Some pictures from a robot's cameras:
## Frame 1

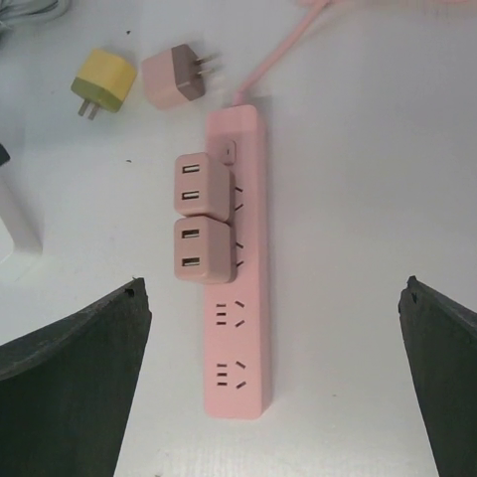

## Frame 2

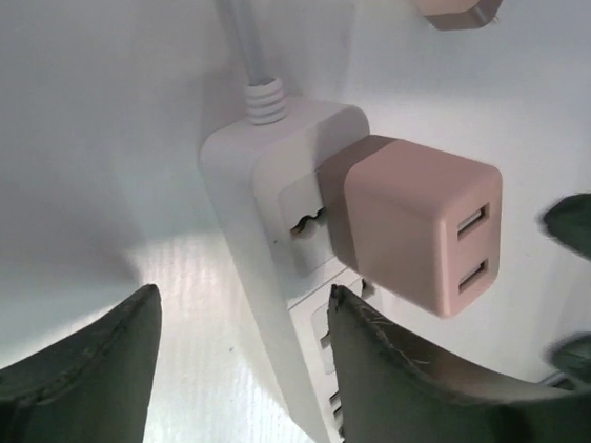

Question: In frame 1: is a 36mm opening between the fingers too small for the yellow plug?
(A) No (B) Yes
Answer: B

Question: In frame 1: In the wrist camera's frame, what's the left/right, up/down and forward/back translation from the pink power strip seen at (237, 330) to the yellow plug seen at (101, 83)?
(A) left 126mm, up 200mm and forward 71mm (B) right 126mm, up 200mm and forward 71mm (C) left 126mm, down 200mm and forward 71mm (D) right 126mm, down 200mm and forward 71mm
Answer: A

